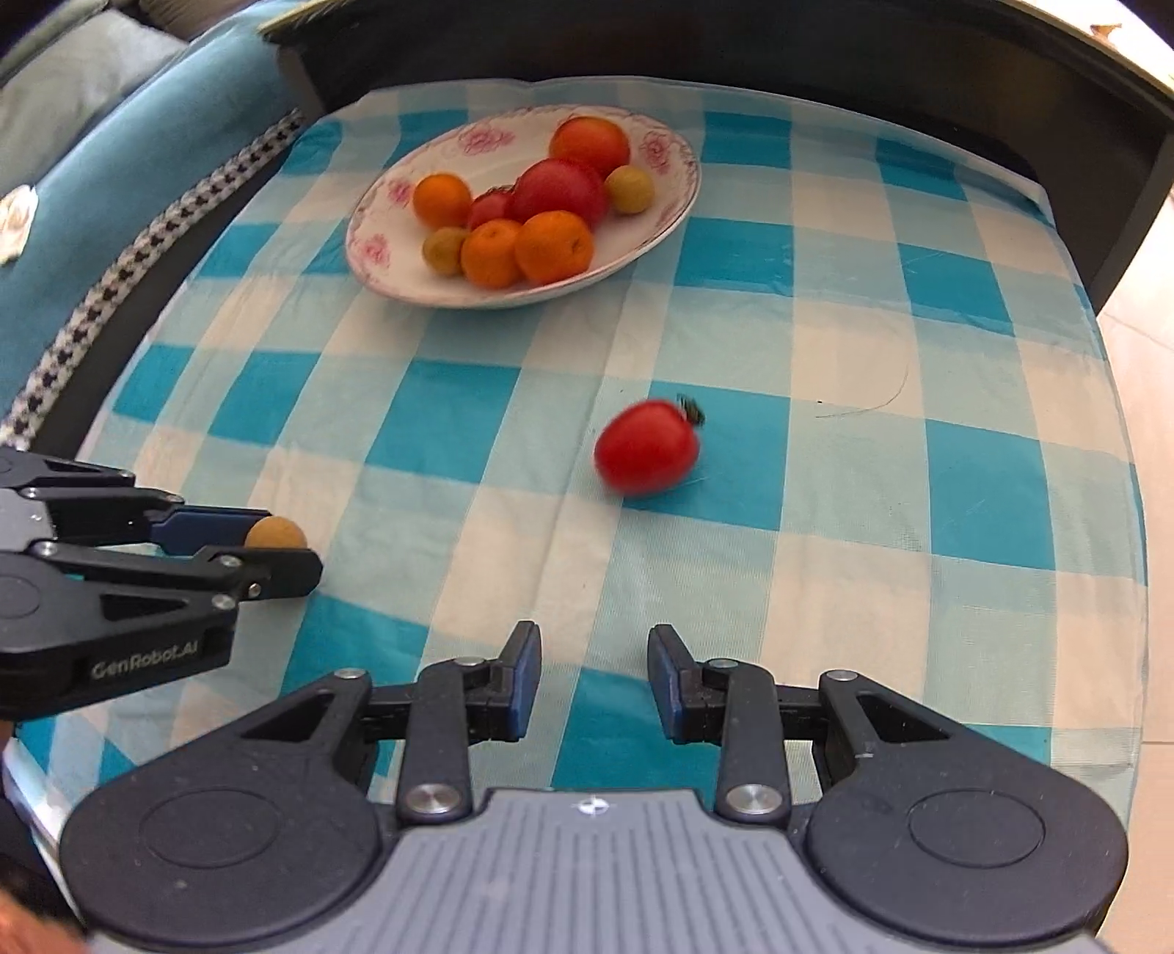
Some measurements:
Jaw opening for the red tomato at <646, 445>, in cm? about 3.6 cm
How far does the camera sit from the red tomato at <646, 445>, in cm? about 17.4 cm
